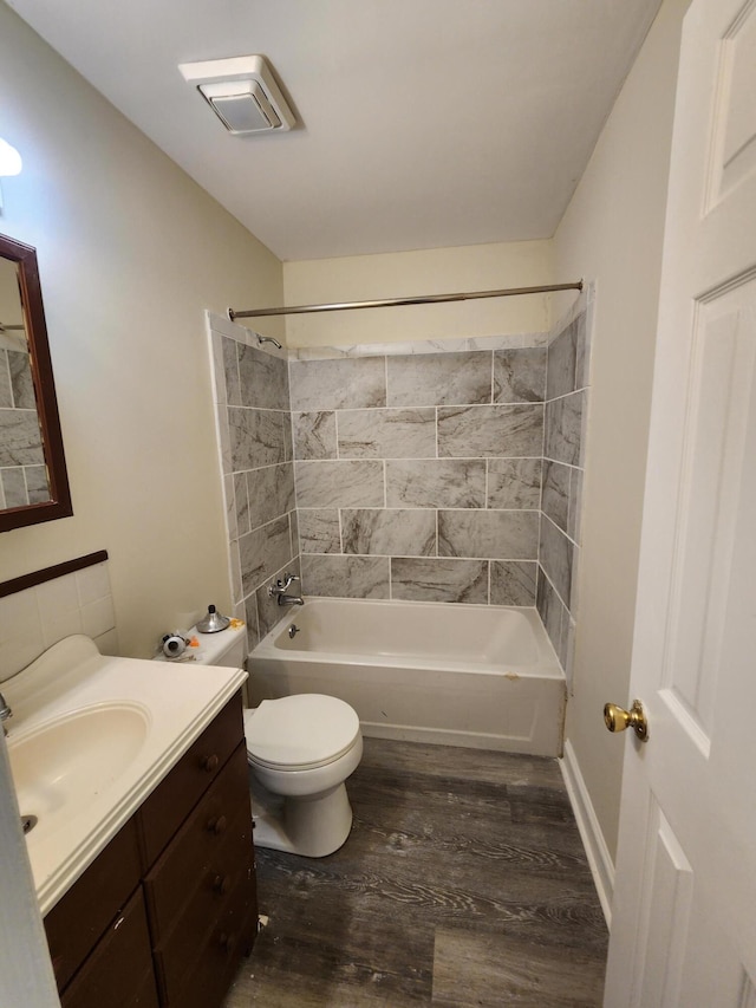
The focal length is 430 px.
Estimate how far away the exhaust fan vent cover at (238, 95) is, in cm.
122.2
